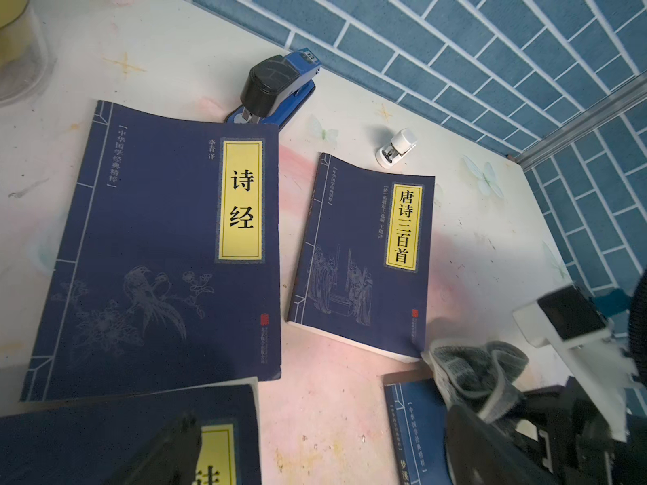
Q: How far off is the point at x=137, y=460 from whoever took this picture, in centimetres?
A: It's roughly 6.6 centimetres from the lens.
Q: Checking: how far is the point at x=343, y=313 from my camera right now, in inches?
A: 9.2 inches.
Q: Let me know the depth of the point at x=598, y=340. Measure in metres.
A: Approximately 0.180 metres.
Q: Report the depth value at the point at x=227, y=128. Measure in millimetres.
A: 219 millimetres from the camera.
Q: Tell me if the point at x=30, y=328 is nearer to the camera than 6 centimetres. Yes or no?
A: No.
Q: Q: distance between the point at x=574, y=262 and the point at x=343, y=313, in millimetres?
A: ~641 millimetres
